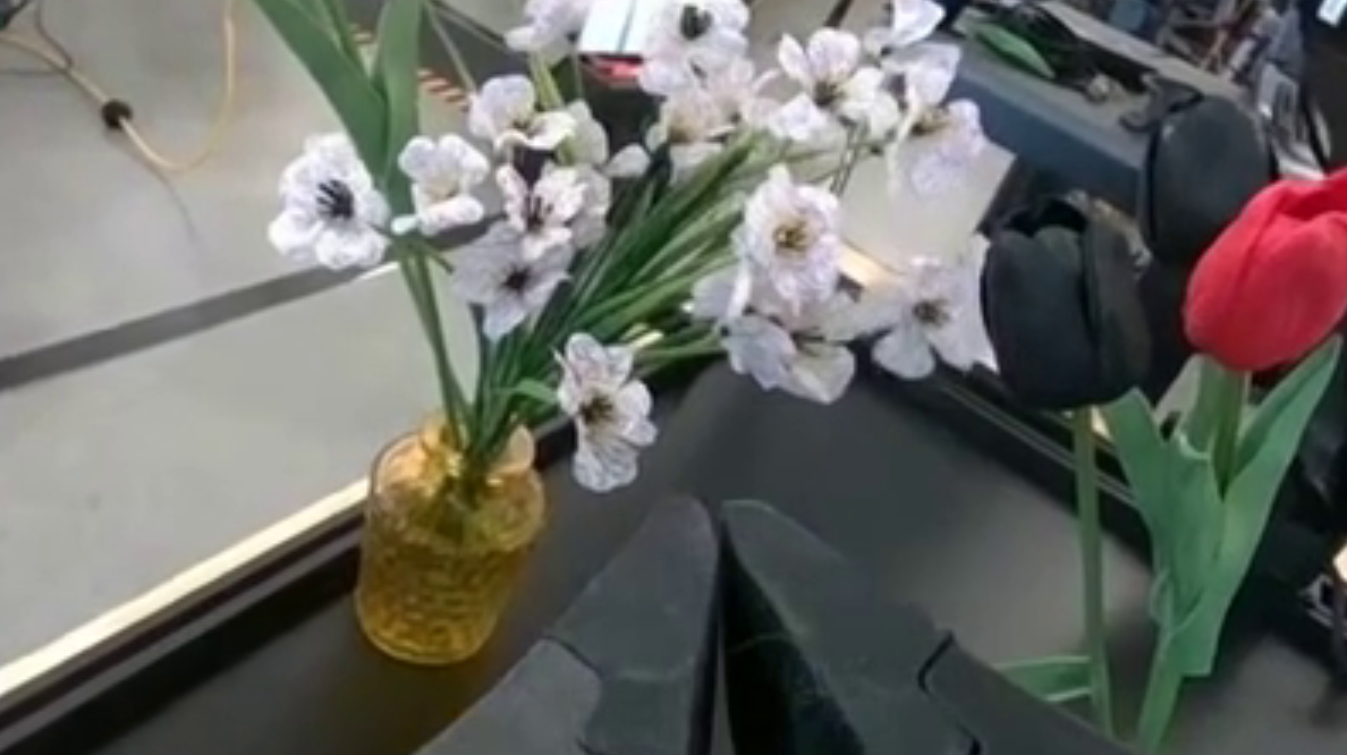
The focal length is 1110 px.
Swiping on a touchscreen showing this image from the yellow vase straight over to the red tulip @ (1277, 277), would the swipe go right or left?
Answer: Right
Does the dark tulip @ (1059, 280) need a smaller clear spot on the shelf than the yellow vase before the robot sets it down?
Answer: Yes
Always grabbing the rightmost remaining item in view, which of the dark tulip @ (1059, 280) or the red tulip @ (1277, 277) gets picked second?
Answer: The dark tulip
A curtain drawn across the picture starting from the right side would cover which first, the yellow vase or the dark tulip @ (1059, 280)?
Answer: The dark tulip
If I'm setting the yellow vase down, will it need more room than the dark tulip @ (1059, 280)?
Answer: Yes
